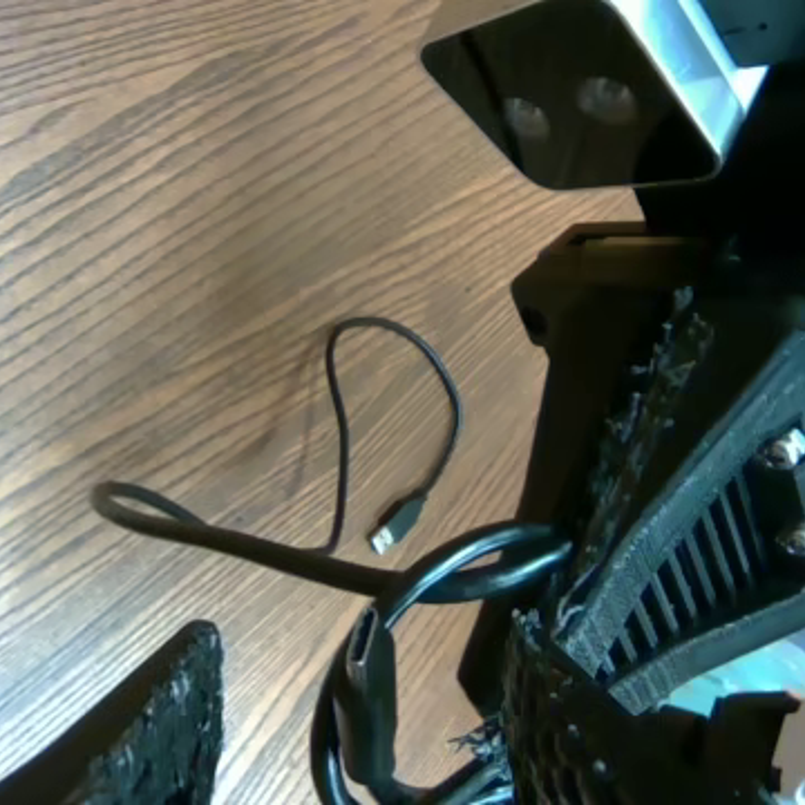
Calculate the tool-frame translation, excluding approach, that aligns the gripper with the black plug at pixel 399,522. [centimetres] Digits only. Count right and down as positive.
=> +1.5, +17.6
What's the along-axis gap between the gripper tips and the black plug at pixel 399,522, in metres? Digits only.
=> 0.279
